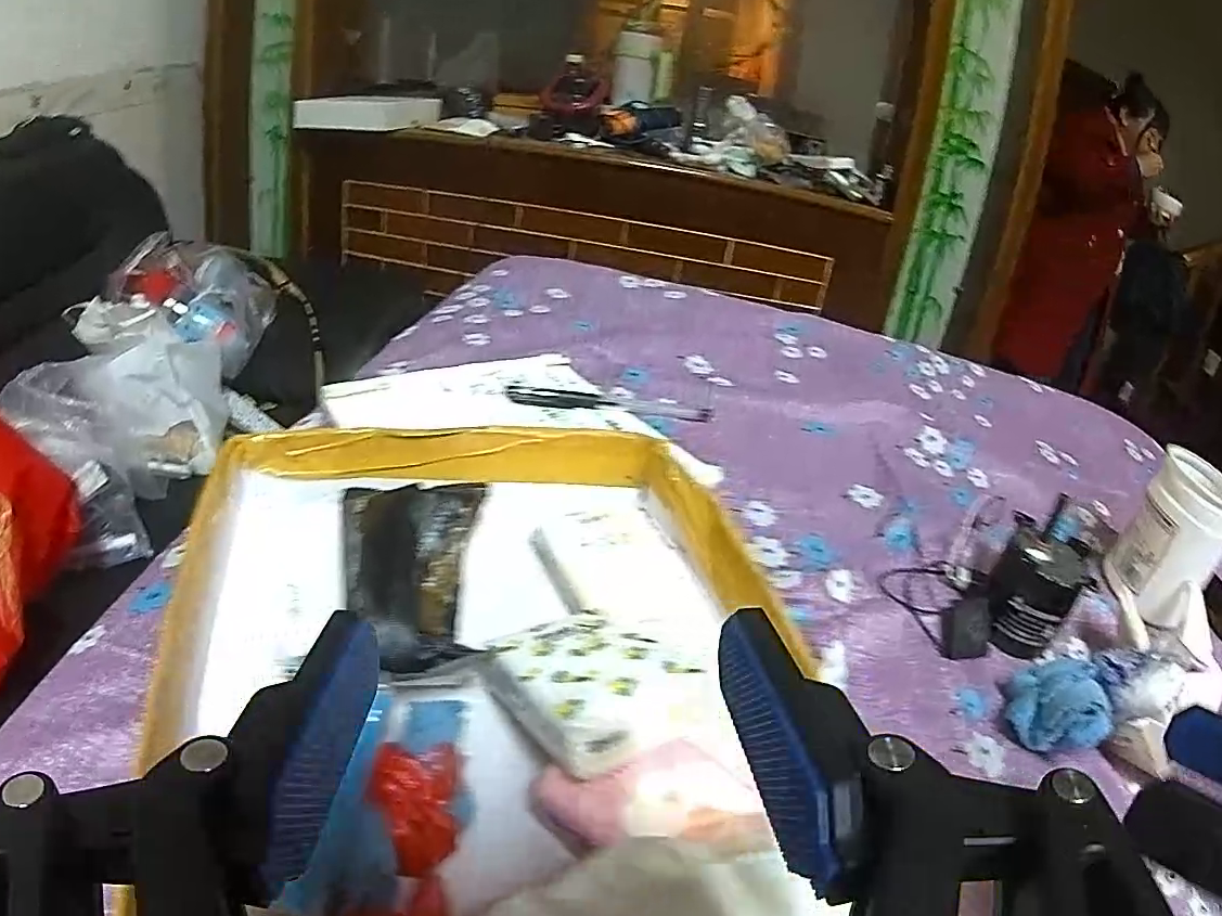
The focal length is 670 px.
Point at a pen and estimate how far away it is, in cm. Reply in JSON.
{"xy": [523, 395], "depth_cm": 44.7}
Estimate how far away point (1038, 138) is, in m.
0.929
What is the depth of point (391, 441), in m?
0.319
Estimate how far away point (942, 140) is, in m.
1.100
